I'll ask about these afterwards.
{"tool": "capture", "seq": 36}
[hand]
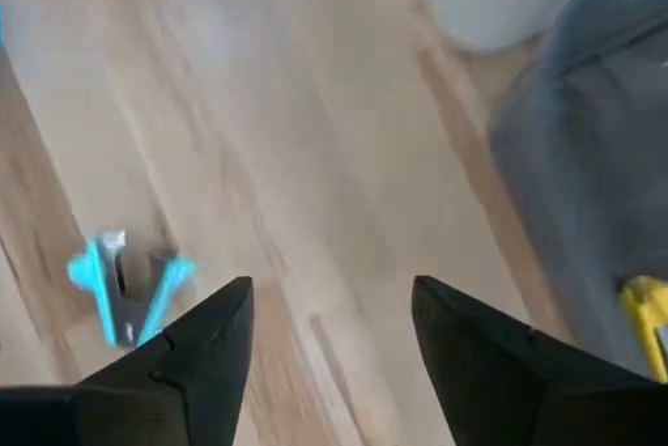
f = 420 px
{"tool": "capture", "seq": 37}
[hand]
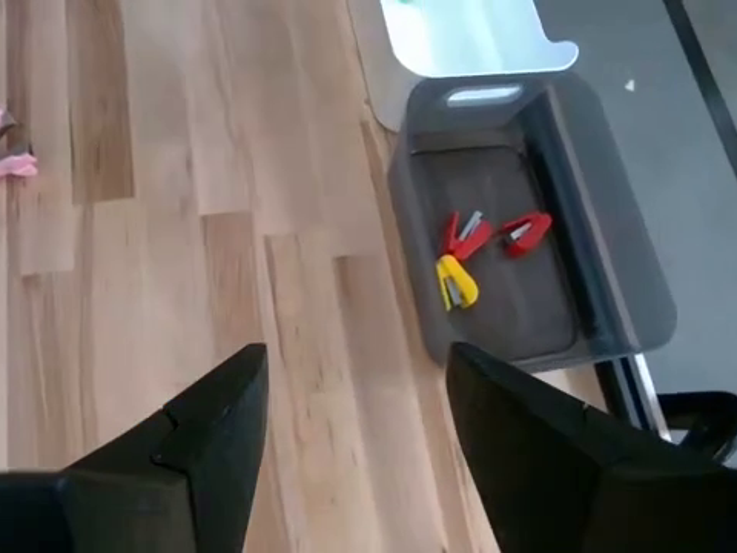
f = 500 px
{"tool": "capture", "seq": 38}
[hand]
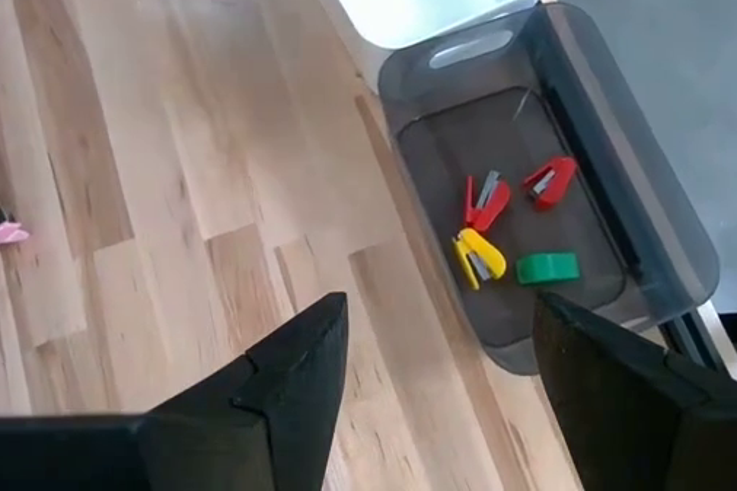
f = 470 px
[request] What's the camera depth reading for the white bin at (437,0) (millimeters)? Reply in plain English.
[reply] The camera's distance to the white bin at (437,0) comes out to 372 mm.
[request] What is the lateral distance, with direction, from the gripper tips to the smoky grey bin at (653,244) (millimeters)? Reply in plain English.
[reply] Lining my fingers up with the smoky grey bin at (653,244) takes a sideways move of 152 mm right.
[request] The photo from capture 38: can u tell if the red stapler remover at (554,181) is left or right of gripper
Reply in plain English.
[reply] To grasp the red stapler remover at (554,181), the jaws have to slide right.
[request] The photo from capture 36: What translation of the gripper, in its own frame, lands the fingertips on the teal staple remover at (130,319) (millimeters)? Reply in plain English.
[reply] My fingers reach the teal staple remover at (130,319) once I move 89 mm left, 57 mm down and 71 mm forward.
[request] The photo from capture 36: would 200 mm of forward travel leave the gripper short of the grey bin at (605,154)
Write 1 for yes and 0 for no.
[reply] 0
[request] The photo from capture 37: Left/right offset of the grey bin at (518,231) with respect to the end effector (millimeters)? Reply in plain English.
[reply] The sideways correction needed to align the end effector with the grey bin at (518,231) is 140 mm right.
